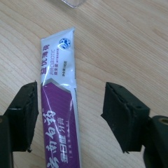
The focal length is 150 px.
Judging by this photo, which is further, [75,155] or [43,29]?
[43,29]

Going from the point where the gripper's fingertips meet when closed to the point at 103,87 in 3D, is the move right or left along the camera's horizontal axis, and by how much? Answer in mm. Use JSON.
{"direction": "right", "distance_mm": 31}

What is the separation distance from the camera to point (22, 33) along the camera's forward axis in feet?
0.60

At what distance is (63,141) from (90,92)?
0.211ft

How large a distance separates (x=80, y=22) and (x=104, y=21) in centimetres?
3.2

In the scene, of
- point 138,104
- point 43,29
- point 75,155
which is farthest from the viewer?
point 43,29

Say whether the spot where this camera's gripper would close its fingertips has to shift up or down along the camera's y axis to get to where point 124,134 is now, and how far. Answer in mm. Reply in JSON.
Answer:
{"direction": "down", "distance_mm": 19}

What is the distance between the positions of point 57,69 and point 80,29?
7.6 centimetres

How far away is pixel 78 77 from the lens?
17.7cm

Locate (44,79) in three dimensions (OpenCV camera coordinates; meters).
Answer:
(-0.039, -0.004, 0.146)

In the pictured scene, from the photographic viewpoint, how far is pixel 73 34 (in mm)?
166

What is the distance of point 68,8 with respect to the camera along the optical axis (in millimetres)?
209

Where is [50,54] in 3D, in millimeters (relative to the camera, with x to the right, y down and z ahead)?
(-35, -31, 156)

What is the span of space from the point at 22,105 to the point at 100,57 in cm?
13.9

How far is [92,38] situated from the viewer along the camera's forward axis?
199 millimetres

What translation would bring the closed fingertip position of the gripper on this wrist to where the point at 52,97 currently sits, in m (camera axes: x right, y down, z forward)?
(-0.020, 0.006, 0.031)

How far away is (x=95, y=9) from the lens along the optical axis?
0.708 feet

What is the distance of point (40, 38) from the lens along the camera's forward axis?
0.19 meters

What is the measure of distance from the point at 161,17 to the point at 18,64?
20.4 cm

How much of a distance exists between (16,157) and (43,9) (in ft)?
0.61

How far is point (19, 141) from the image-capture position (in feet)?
0.23

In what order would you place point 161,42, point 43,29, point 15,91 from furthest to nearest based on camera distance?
point 161,42 > point 43,29 > point 15,91

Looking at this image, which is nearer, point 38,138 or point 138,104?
point 138,104

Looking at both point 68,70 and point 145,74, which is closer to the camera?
point 68,70

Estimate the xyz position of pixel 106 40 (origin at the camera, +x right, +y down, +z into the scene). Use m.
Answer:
(0.027, -0.055, 0.201)

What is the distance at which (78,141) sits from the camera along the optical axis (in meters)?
0.14

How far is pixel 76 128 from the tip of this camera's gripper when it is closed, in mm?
45
